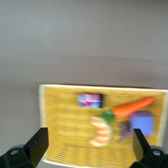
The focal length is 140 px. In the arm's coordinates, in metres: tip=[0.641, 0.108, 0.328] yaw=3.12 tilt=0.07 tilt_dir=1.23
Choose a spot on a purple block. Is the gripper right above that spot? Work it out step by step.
Purple block: at (143, 122)
Spot straight below the gripper: (99, 79)
Offset right in the picture ≈ 0.138 m
Offset up in the picture ≈ -0.128 m
Picture right, in the arm's axes = (cos(yaw), sin(yaw)) = (cos(3.12), sin(3.12)) = (-1.000, 0.022)
Picture up, in the arm's axes = (-sin(yaw), cos(yaw)) = (-0.022, -1.000)
Move = offset right × picture right + offset up × picture up = 0.138 × (-1.000, 0.022) + (-0.128) × (-0.022, -1.000) = (-0.135, 0.131) m
Goal = tip + move = (0.641, 0.108) + (-0.135, 0.131) = (0.506, 0.239) m
Length of the move = √((-0.135)² + 0.131²) = 0.188 m
Lined up (within 0.02 m)? 0.188 ≥ 0.02, so no
